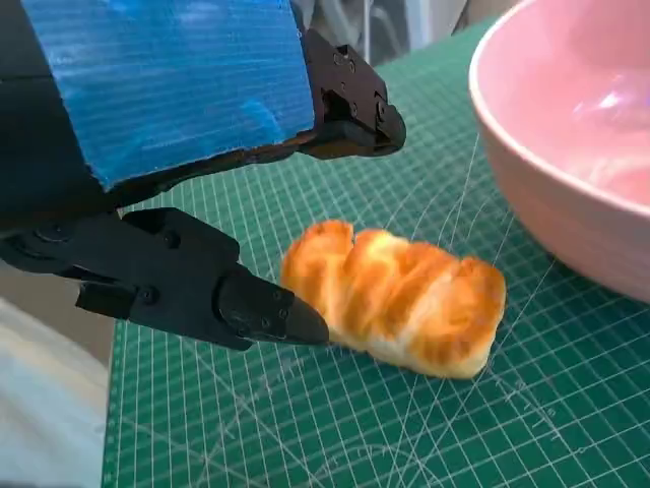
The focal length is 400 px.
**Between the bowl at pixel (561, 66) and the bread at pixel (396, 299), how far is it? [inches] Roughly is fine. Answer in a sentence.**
Going straight from the bread at pixel (396, 299) to the bowl at pixel (561, 66) covers 7in.

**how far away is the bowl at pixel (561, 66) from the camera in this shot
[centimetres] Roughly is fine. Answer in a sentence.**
The bowl at pixel (561, 66) appears at a camera distance of 22cm.

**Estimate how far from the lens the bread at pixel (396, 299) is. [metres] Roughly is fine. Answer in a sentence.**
The camera is separated from the bread at pixel (396, 299) by 0.18m.

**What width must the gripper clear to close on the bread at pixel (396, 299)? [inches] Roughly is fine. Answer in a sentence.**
To fit around the bread at pixel (396, 299), the fingers should spread 2in.

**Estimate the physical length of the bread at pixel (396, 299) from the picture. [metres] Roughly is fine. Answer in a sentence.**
Measured end to end, the bread at pixel (396, 299) is approximately 0.11m.

